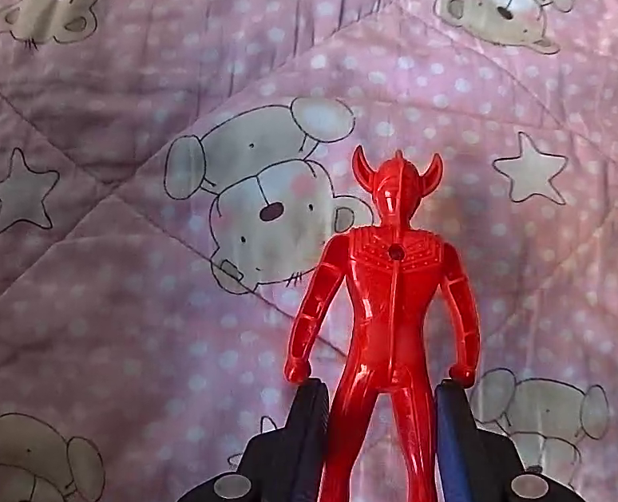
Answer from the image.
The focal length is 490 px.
<question>What's the range from the camera to the surface at (192,207)? [m] Roughly is fine. Reply in plain English.</question>
<answer>The surface at (192,207) sits 0.15 meters from the camera.</answer>
<question>At what distance from the camera does the surface at (121,25) appear? [m] Roughly is fine. Reply in plain English.</question>
<answer>The surface at (121,25) has a depth from the camera of 0.15 meters.</answer>
<question>how far the surface at (445,317) from the surface at (156,284)
[m] Roughly is fine. Reply in plain English.</question>
<answer>The straight-line distance between the surface at (445,317) and the surface at (156,284) is 0.09 meters.</answer>
<question>What distance is the surface at (445,317) from the camera at? [m] Roughly is fine. Reply in plain English.</question>
<answer>The camera sees the surface at (445,317) at a depth of 0.15 meters.</answer>
<question>How far off is the surface at (156,284) from whoever took this picture? [m] Roughly is fine. Reply in plain English.</question>
<answer>The camera sees the surface at (156,284) at a depth of 0.14 meters.</answer>
<question>is the camera less than 0.1 meters away from the surface at (313,243)
(yes/no)</question>
<answer>no</answer>
<question>Is the gap between the camera and the surface at (522,407) smaller than 0.3 meters? (yes/no)</question>
<answer>yes</answer>
<question>What is the depth value of the surface at (232,358)? [m] Roughly is fine. Reply in plain English.</question>
<answer>The surface at (232,358) lies at roughly 0.14 meters from the camera.</answer>
